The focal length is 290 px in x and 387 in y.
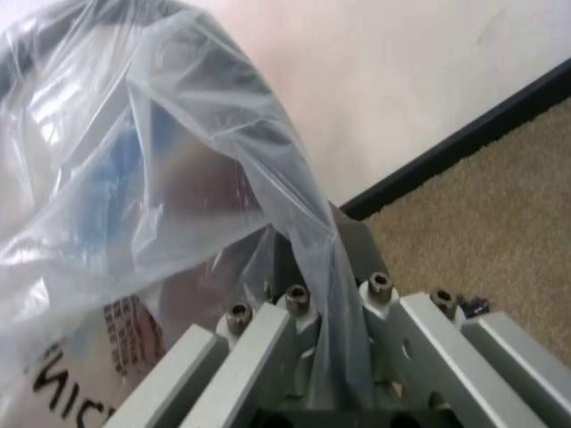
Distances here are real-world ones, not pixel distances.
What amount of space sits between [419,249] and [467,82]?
19.2cm

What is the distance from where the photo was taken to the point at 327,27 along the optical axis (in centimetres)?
32.0

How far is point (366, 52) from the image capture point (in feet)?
1.124

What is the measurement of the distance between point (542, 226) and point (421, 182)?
0.536 ft

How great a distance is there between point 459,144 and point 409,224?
0.386 feet

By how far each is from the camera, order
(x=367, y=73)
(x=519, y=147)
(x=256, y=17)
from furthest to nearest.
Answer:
(x=519, y=147) > (x=367, y=73) > (x=256, y=17)

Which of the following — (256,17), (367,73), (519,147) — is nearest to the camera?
(256,17)

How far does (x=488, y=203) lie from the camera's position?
42.4cm

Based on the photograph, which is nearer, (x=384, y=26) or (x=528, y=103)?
(x=384, y=26)

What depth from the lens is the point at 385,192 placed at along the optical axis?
0.496 m

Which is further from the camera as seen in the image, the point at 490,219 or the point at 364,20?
the point at 490,219

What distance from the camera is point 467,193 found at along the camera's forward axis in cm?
44.6

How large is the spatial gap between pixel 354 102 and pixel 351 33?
7.3 centimetres

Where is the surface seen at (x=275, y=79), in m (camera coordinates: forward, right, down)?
(0.353, -0.009, -0.125)

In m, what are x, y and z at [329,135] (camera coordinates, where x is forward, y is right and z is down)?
(0.414, 0.067, -0.086)

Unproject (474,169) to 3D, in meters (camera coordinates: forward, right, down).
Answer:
(0.450, 0.299, -0.055)

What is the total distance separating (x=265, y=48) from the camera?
32.8 centimetres

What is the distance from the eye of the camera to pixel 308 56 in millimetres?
339

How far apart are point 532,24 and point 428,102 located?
0.124 meters

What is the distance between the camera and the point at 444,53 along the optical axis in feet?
1.165

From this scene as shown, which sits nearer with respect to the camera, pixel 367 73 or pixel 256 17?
pixel 256 17

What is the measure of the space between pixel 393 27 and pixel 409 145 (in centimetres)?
15.6

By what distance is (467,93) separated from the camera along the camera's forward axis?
395mm
